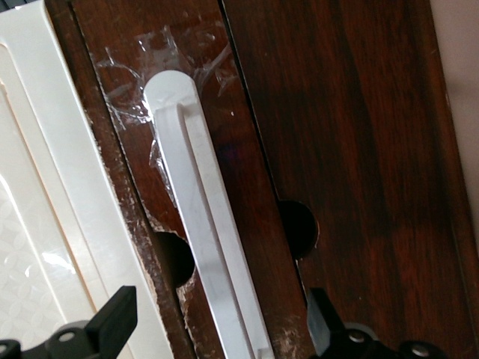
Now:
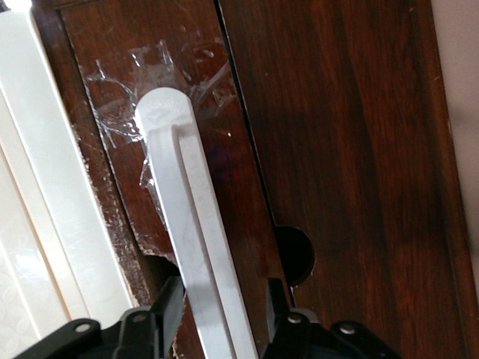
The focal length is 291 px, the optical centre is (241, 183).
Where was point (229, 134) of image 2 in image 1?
[232, 114]
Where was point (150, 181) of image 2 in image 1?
[159, 160]
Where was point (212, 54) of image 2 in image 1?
[213, 38]
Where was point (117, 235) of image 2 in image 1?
[129, 213]
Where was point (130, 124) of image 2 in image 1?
[138, 107]
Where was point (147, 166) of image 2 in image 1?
[156, 146]
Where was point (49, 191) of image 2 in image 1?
[65, 173]
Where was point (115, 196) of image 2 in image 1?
[126, 175]
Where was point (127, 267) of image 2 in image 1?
[139, 243]
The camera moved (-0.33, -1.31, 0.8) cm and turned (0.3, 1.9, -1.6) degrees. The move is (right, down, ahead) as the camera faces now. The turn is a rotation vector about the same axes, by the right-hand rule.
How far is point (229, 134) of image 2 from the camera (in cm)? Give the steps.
Same point in image 1: (232, 114)
Lens distortion: small
Corrected for the turn = (232, 114) rotated by (-0.3, -1.9, 1.6) degrees = (224, 115)
Parallax in y = 115 - 134 = -19 px
Pixels from centre = 115 - 183 = -68 px
Depth = (focal length * move down - pixels from centre * move ahead) / parallax = (291 * (-1.31) - (-68) * 0.8) / (-19) = (-381.21 - (-54.4)) / (-19) = -326.81 / (-19) = 17.2 cm
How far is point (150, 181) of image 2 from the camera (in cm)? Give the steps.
Same point in image 1: (159, 160)
Lens distortion: small
Corrected for the turn = (159, 160) rotated by (-0.3, -1.9, 1.6) degrees = (149, 159)
Parallax in y = 159 - 181 = -22 px
Pixels from centre = 159 - 183 = -24 px
Depth = (focal length * move down - pixels from centre * move ahead) / parallax = (291 * (-1.31) - (-24) * 0.8) / (-22) = (-381.21 - (-19.2)) / (-22) = -362.01 / (-22) = 16.5 cm
